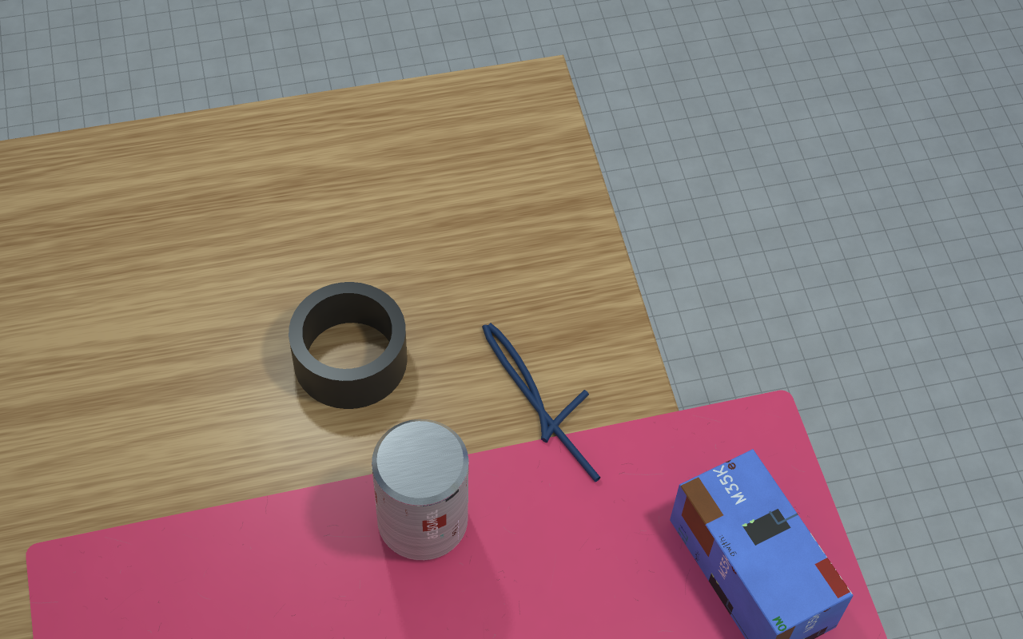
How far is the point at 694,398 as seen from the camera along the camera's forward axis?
220.7 cm

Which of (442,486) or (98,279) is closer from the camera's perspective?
(442,486)

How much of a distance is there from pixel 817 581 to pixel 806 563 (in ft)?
0.06

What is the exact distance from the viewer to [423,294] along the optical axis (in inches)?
55.76

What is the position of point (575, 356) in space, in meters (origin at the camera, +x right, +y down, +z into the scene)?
(0.056, 0.033, 1.386)

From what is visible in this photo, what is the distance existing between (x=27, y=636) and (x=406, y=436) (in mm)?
337

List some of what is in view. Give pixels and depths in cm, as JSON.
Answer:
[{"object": "can", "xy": [421, 489], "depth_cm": 119.0}, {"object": "box", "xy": [758, 553], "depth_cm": 121.6}]

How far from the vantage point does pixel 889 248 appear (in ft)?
7.73

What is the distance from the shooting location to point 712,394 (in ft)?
7.25

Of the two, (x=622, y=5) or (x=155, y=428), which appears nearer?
(x=155, y=428)

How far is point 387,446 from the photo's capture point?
3.963ft

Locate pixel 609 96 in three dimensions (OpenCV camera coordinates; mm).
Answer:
(155, -354, 2499)

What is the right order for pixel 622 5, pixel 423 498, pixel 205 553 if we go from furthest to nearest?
pixel 622 5
pixel 205 553
pixel 423 498

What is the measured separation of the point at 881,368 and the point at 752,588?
43.53 inches

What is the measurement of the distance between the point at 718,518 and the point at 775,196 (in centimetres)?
124.5

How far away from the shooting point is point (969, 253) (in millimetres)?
2355

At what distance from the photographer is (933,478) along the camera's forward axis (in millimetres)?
2151

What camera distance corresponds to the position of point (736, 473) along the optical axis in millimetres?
1253
